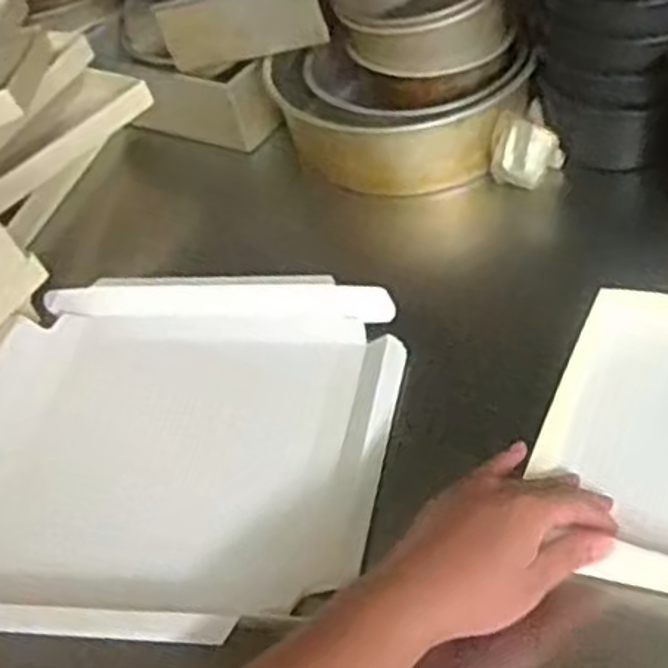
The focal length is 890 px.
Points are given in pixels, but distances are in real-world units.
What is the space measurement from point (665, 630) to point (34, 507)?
1.462ft

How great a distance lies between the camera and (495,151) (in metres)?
0.81

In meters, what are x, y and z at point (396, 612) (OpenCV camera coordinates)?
(0.036, 0.154, 0.478)

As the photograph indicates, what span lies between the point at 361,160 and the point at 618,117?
242mm

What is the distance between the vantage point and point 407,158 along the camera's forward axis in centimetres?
82.7

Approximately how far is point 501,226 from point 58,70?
0.45 meters

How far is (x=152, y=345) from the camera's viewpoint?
2.472 ft

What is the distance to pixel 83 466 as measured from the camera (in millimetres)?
684

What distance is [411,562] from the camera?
488 mm

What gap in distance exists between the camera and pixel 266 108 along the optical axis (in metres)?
0.92

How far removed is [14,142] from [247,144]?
209mm

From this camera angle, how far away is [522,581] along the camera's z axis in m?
0.49

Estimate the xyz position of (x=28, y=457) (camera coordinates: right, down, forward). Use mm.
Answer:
(-217, 94, 691)

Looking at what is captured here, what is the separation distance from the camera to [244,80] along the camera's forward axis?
0.91 meters

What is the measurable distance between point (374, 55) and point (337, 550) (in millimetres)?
513

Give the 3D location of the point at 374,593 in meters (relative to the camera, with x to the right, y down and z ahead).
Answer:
(0.024, 0.144, 0.481)

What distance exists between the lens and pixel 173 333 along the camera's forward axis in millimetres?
764
